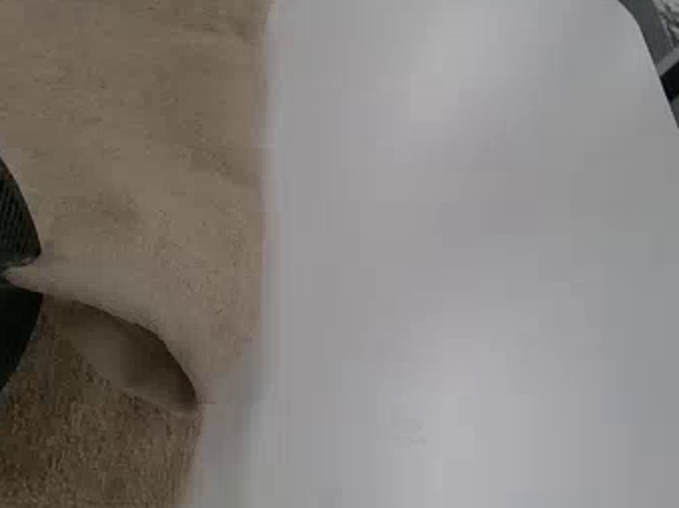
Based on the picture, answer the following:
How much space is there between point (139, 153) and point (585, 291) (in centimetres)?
27.2

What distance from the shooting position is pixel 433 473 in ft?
1.06

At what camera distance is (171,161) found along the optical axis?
330mm

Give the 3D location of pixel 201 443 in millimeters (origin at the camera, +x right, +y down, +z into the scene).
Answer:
(-49, 67, 275)

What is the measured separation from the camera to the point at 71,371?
25.1 cm

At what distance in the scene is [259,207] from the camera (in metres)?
0.35

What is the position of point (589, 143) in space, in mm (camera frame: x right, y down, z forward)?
(182, -81, 584)

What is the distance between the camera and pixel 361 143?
1.434ft

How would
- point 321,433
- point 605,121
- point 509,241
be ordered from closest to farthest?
point 321,433 < point 509,241 < point 605,121

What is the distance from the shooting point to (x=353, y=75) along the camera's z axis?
0.47m

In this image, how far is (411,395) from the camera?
1.124 ft

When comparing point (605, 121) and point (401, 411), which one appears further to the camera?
point (605, 121)

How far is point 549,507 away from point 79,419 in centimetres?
20.8

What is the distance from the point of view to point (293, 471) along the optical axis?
0.29 meters

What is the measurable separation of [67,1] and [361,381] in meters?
0.22

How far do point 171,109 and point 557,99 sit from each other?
35.0 centimetres

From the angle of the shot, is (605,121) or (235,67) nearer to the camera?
(235,67)

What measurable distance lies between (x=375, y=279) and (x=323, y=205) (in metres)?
0.05

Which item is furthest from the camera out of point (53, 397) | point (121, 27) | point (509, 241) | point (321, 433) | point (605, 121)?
point (605, 121)

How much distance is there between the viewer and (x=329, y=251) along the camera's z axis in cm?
37.1

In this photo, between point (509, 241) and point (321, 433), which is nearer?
point (321, 433)

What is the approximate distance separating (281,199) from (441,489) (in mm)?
150

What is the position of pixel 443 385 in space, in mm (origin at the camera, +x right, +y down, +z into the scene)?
(46, 59, 356)
